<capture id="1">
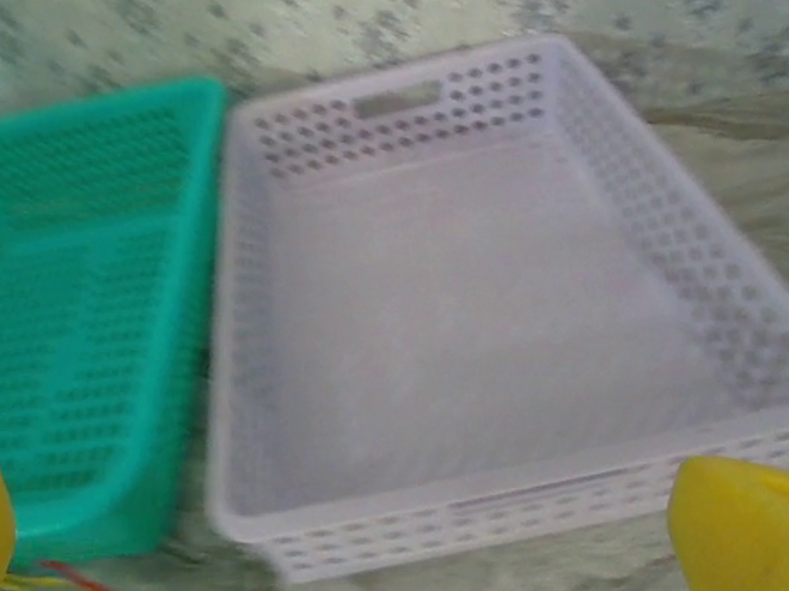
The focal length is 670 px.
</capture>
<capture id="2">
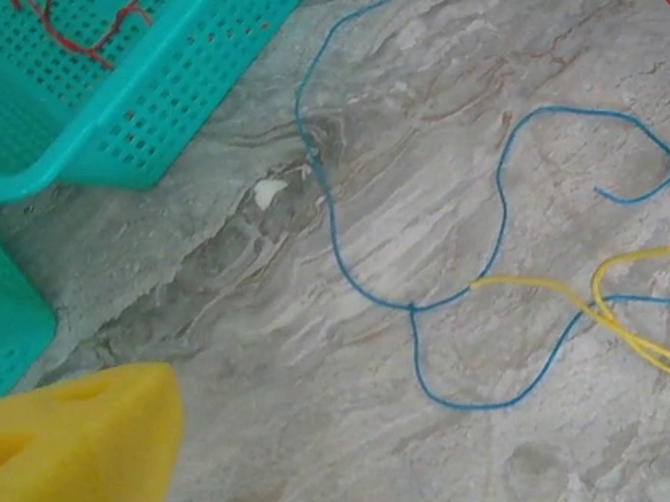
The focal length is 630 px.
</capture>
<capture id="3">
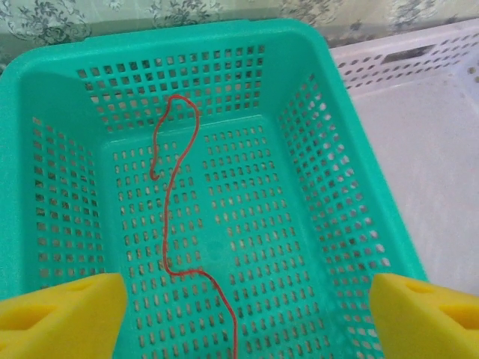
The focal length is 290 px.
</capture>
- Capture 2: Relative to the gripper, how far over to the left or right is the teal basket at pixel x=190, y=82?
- left: 0.142 m
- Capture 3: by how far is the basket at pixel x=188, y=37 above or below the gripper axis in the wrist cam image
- up: 0.074 m
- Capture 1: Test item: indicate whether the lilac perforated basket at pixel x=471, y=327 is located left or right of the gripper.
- right
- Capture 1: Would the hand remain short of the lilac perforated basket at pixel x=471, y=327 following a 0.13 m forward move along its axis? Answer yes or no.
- yes
